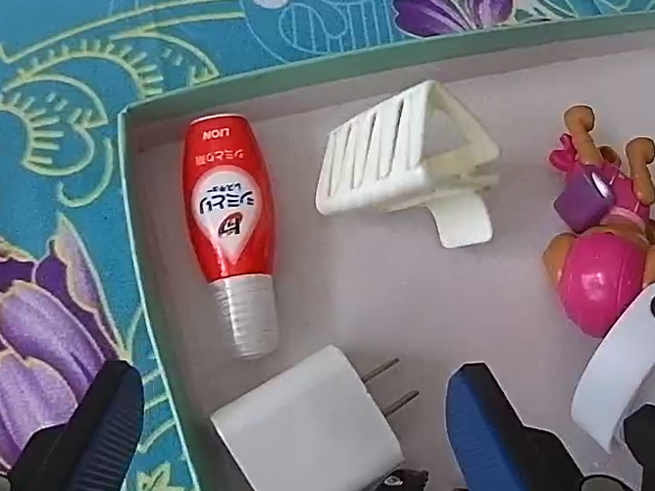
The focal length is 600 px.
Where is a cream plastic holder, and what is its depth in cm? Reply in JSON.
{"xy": [404, 156], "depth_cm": 16.7}
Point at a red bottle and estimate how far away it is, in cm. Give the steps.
Location: (224, 196)
Opposite edges: (218, 114), (246, 358)
Span in pixels = √((246 - 218)² + (358 - 114)²) = 246 px
True span ≈ 7.5 cm
Depth = focal length · true span / span in pixels = 600 · 7.5 / 246 = 18.3 cm
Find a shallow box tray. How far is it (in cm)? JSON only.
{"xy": [399, 295], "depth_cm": 19.8}
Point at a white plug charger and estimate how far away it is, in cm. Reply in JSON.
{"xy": [310, 438], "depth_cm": 15.6}
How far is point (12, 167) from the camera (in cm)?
19.5
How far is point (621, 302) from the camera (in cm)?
17.0
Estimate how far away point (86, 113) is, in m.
0.203
